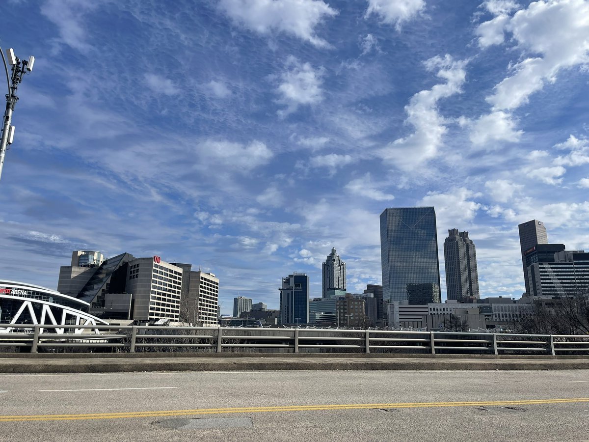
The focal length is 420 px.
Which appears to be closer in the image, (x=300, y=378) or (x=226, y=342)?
(x=300, y=378)

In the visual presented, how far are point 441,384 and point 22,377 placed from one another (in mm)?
11578

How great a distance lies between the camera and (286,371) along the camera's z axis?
14188 millimetres

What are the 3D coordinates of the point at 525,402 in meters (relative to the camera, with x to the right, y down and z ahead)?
(5.12, 4.01, 9.34)

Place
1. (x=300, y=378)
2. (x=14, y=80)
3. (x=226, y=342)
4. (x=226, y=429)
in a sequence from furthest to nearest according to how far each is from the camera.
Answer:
(x=226, y=342) → (x=14, y=80) → (x=300, y=378) → (x=226, y=429)

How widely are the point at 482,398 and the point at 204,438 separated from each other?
268 inches

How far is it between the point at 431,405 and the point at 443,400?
2.82ft

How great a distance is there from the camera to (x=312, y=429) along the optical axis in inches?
255

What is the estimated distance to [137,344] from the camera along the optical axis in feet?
51.1

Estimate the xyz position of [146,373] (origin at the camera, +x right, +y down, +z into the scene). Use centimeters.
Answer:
(-442, 456, 1260)

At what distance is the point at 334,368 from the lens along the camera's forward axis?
49.0 ft

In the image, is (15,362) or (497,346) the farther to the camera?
(497,346)

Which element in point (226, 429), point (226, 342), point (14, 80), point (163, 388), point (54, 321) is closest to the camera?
point (226, 429)

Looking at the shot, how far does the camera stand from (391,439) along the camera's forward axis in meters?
6.05

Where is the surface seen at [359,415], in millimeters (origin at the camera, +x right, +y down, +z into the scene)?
(1161, 3464, 7535)

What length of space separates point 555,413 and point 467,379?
5.38 m

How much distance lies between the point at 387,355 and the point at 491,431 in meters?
11.7

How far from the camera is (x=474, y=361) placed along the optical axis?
17484 mm

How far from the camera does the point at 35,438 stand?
5727 mm

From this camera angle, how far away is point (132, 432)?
6113 mm

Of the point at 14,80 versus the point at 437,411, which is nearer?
the point at 437,411

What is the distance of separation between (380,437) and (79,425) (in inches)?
179

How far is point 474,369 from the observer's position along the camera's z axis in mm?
16531
